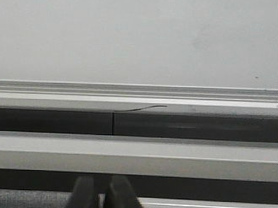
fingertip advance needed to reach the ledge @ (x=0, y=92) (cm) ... 14.9
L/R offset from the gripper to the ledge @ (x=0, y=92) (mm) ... left: 61
